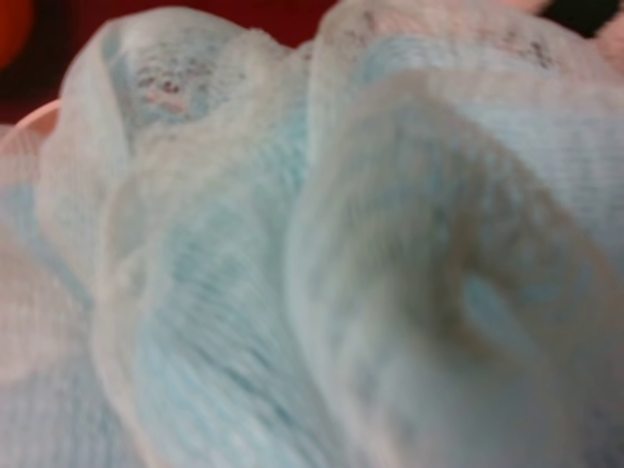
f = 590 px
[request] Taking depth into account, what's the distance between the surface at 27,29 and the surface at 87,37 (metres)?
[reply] 0.026 m
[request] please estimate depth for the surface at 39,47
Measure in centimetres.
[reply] 29.6 cm
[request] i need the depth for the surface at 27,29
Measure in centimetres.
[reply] 28.0 cm
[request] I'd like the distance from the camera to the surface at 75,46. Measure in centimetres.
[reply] 29.5 cm
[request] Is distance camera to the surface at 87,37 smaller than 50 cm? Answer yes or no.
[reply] yes
